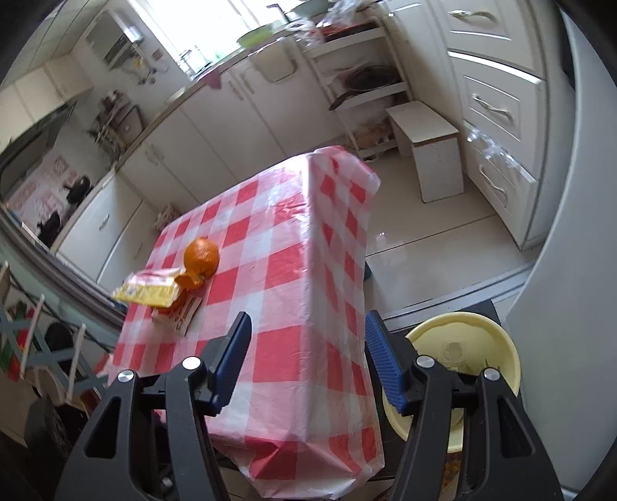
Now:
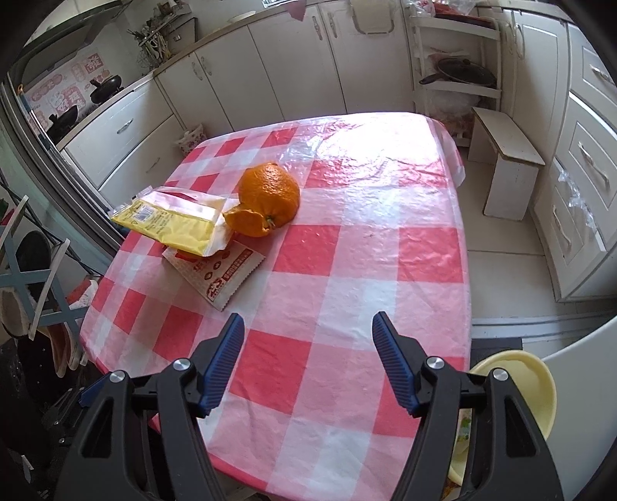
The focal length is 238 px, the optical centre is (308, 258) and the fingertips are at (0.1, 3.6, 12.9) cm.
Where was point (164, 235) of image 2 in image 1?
[144, 300]
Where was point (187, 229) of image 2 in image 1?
[158, 293]
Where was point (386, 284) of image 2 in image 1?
[258, 294]
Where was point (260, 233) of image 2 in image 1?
[196, 285]
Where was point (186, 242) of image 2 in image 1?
[158, 301]
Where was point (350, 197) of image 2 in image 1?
[245, 245]
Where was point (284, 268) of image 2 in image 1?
[211, 301]
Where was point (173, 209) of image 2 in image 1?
[147, 284]
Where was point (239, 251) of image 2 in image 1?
[190, 299]
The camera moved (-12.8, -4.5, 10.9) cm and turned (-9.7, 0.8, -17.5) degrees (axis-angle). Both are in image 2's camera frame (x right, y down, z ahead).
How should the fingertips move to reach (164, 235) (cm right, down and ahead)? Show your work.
Match in image 1: (144, 300)
Lens distortion: large, but it has little effect on this depth
With the camera's turn undone = (144, 300) rotated by (9.7, -0.8, 17.5) degrees = (140, 208)
Parallax in y = 208 - 235 = -27 px
Pixels from centre = 208 - 258 = -50 px
Depth = (focal length * move down - pixels from centre * move ahead) / parallax = (238 * (-4.5) - (-50) * 10.9) / (-27) = (-1071 - (-545)) / (-27) = -526 / (-27) = 19.5 cm
Right of the camera ~ -13.7 cm
Down from the camera ~ -2.2 cm
Offset = (right, down, depth) - fingertips = (-13.7, -2.2, 19.5) - (0.1, 3.6, 12.9) = (-13.8, -5.8, 6.6) cm
Between the fingers? no
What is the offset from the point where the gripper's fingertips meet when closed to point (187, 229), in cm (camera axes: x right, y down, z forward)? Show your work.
Match in image 1: (158, 293)
Lens distortion: too large to triangulate
Estimated depth ~ 21.4 cm
Right of the camera ~ -12.1 cm
Down from the camera ~ -2.9 cm
Offset = (right, down, depth) - fingertips = (-12.1, -2.9, 21.4) - (0.1, 3.6, 12.9) = (-12.2, -6.5, 8.5) cm
Between the fingers? no
